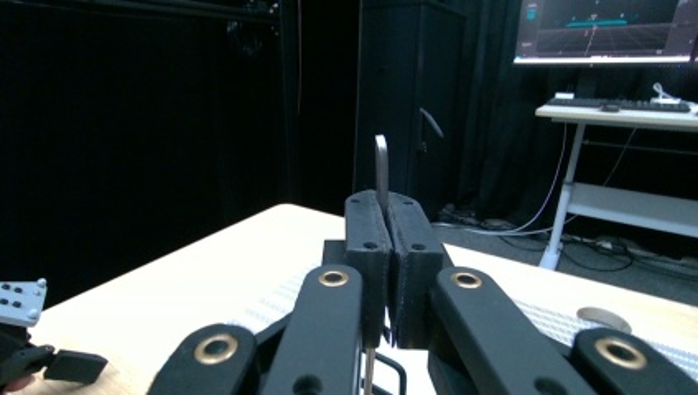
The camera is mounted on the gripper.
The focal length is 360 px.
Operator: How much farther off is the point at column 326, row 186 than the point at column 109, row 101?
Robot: Something like 0.535 m.
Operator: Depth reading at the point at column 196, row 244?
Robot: The point at column 196, row 244 sits about 0.569 m away.
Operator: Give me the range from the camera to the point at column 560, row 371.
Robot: That's 0.049 m.
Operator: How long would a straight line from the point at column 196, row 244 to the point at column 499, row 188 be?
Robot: Just about 1.780 m.
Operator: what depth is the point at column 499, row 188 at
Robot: That's 1.979 m.
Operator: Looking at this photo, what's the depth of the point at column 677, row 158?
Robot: Maybe 1.487 m.
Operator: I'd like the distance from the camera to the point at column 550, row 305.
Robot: The camera is 0.417 m from the point at column 550, row 305.
